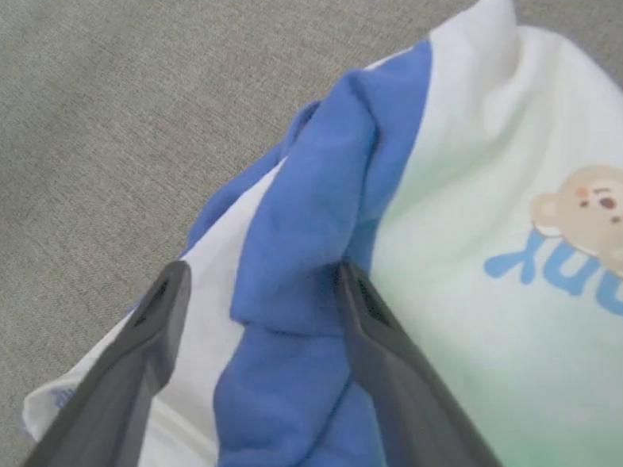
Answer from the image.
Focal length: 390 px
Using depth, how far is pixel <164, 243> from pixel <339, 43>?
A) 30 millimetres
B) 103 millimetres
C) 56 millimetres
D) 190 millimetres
B)
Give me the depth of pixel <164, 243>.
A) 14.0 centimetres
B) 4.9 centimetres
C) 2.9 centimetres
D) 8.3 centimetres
A)
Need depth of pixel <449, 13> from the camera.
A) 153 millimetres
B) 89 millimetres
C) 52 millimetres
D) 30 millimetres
A)
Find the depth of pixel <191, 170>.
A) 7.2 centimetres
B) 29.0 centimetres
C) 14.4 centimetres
C)
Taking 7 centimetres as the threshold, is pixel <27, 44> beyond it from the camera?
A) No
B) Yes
B)
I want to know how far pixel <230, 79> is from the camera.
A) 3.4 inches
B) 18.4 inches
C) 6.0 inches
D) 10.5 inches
C)
